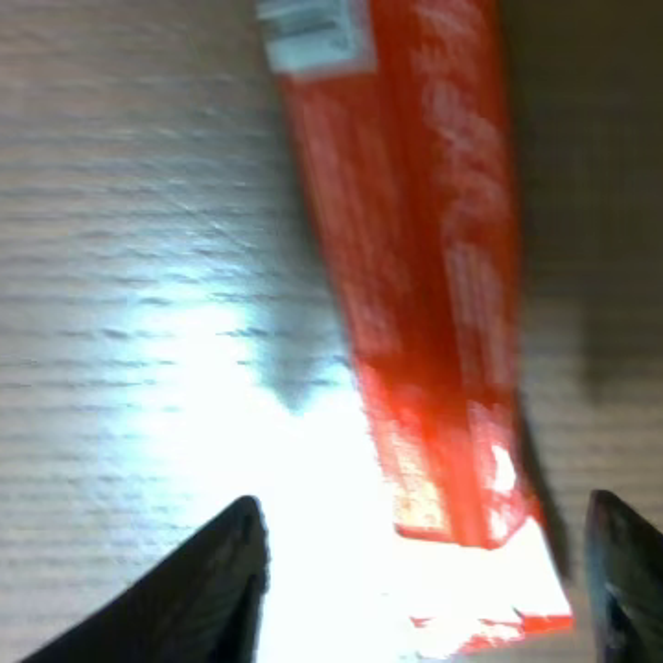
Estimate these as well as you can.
Pointing the fingers straight at the orange Kimberly-Clark tissue pack calls for a shift of 0.4 cm to the left and 7.0 cm up.
The orange Kimberly-Clark tissue pack lies ahead of the gripper tips, along the gripper axis, by 1.8 cm.
